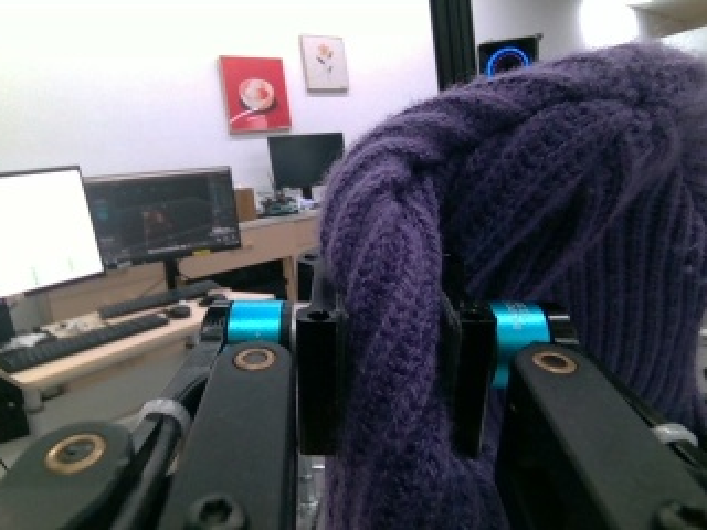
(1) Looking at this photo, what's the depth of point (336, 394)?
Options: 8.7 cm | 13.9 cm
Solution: 8.7 cm
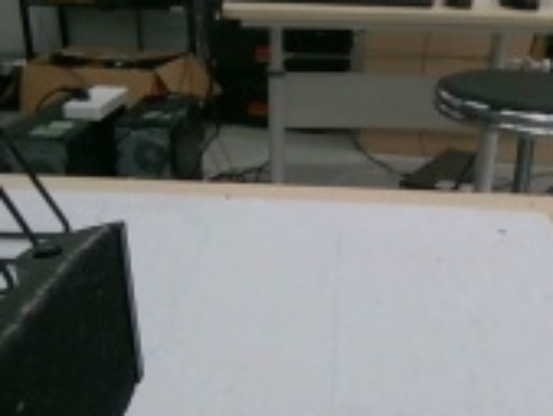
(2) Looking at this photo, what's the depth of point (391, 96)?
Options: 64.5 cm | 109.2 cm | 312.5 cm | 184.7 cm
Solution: 184.7 cm
